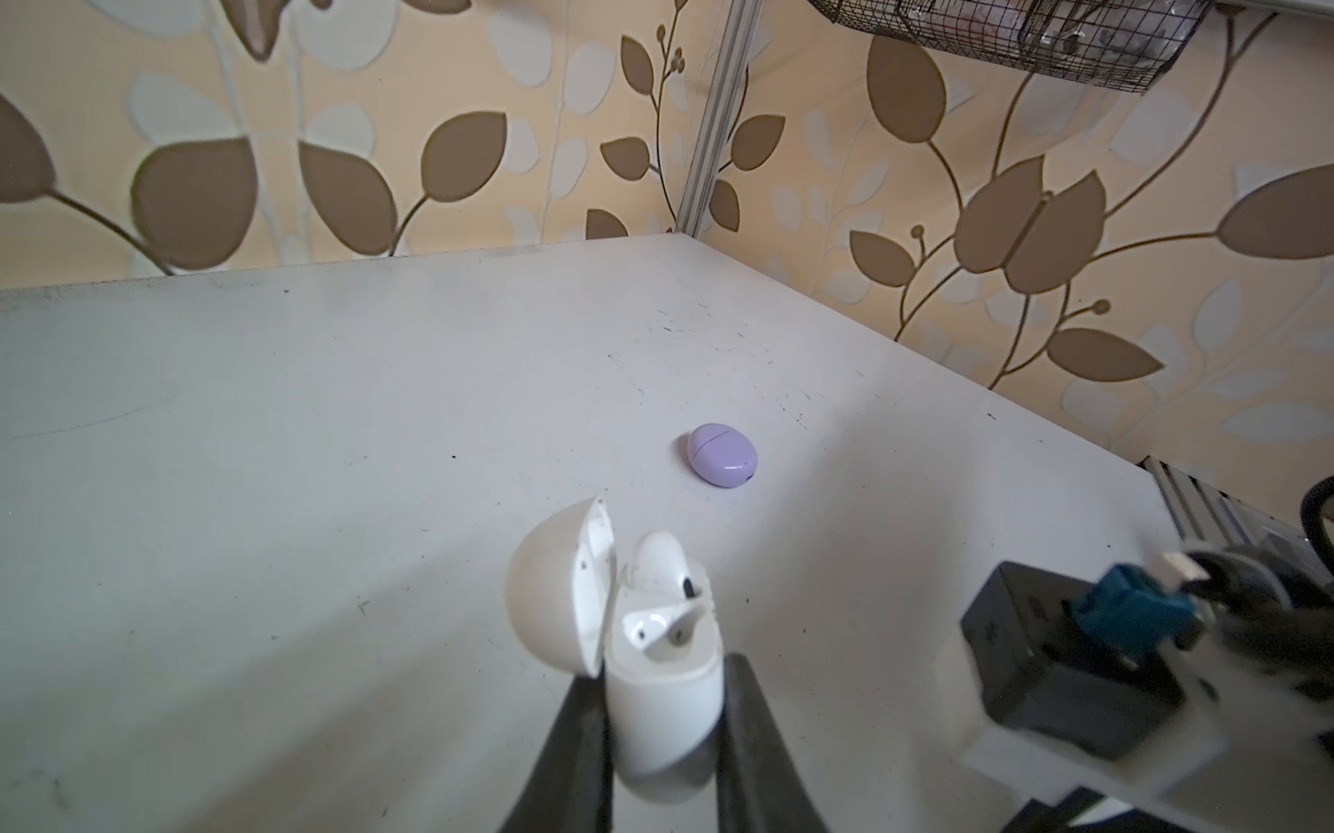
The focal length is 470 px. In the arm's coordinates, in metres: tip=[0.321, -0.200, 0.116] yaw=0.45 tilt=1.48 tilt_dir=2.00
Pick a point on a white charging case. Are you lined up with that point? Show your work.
White charging case: pixel (661, 713)
Spot straight below the gripper: (663, 683)
Error right in the image ~ -0.005 m
Error up in the image ~ -0.014 m
Image right, in the arm's axes = (cos(yaw), sin(yaw)) = (cos(0.45), sin(0.45)) = (0.900, 0.435)
Image up, in the arm's axes = (-sin(yaw), cos(yaw)) = (-0.435, 0.900)
Move = error right * image right + error up * image up = -0.005 * (0.900, 0.435) + (-0.014) * (-0.435, 0.900) = (0.002, -0.015) m
New position = tip + move = (0.321, -0.200) + (0.002, -0.015) = (0.323, -0.215) m
Distance to move = sqrt(0.002**2 + (-0.015)**2) = 0.015 m
Lined up (within 0.02 m)? 0.015 < 0.02, so yes
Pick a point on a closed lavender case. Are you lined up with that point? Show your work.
Closed lavender case: pixel (721, 455)
Spot straight below the gripper: (663, 683)
Error right in the image ~ 0.060 m
Error up in the image ~ 0.194 m
Image right, in the arm's axes = (cos(yaw), sin(yaw)) = (cos(0.45), sin(0.45)) = (0.900, 0.435)
Image up, in the arm's axes = (-sin(yaw), cos(yaw)) = (-0.435, 0.900)
Move = error right * image right + error up * image up = 0.060 * (0.900, 0.435) + 0.194 * (-0.435, 0.900) = (-0.030, 0.201) m
New position = tip + move = (0.321, -0.200) + (-0.030, 0.201) = (0.291, 0.001) m
Distance to move = sqrt((-0.030)**2 + 0.201**2) = 0.203 m
Lined up (within 0.02 m)? 0.203 >= 0.02, so no
